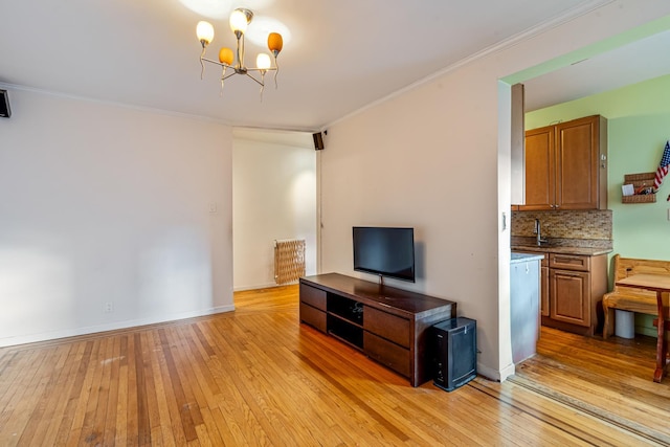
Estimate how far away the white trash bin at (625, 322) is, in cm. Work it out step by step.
Edges: (624, 310), (625, 338)
Physical size: about 29.4 cm
Size in pixels = sqrt((625 - 624)^2 + (338 - 310)^2) = 28 px
Focal length: about 320 px
Depth = focal length * physical size / size in pixels = 320 * 29.4 / 28 = 336.0 cm
